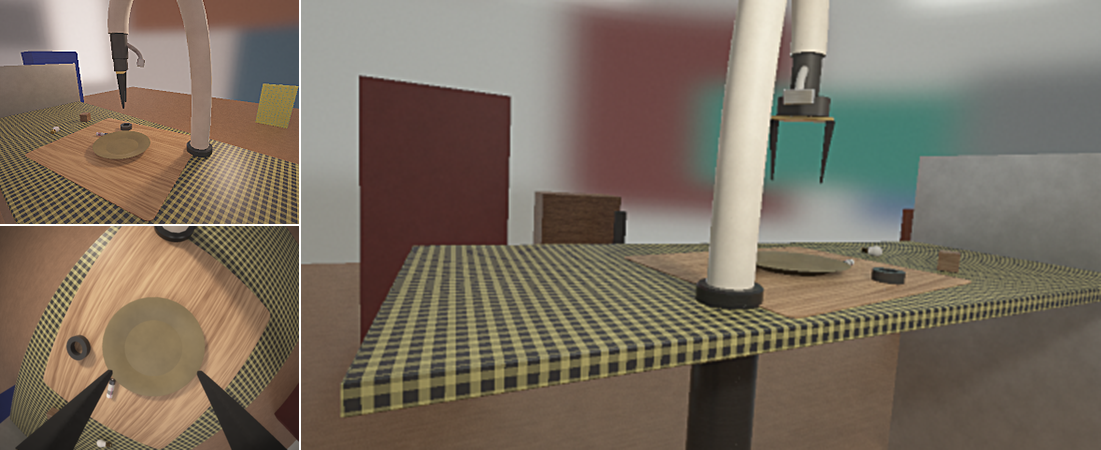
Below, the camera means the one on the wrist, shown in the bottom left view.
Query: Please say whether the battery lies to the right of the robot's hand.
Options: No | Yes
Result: No
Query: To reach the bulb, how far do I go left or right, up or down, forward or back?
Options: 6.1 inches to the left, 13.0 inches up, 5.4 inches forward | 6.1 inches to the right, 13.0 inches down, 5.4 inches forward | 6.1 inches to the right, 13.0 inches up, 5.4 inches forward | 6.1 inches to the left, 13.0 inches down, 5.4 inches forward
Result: 6.1 inches to the left, 13.0 inches down, 5.4 inches forward
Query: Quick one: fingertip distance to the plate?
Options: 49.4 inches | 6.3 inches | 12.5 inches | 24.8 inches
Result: 6.3 inches
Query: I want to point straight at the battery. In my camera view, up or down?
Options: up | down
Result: down
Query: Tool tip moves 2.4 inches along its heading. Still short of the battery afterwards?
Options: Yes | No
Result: Yes
